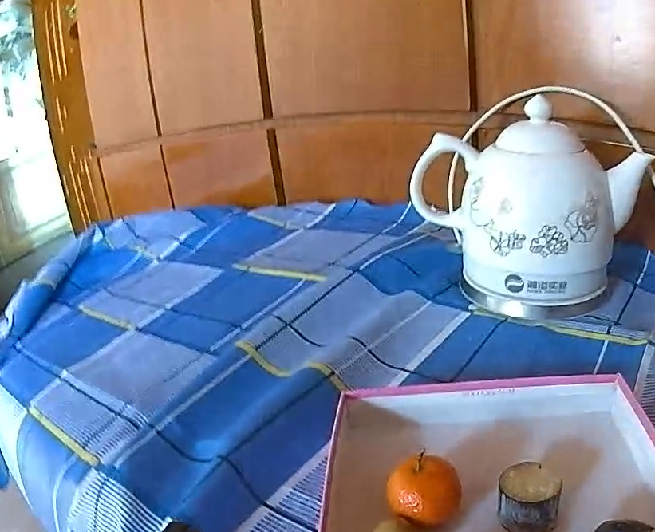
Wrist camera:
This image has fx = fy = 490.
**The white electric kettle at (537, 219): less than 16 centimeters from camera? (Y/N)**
N.

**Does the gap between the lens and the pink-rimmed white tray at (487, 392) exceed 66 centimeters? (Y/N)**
N.

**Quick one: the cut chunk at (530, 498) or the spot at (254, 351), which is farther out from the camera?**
The spot at (254, 351).

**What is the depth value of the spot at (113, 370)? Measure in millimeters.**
453 millimeters.

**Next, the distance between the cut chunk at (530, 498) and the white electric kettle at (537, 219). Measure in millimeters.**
255 millimeters.

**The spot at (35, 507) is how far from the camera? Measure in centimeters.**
37 centimeters.

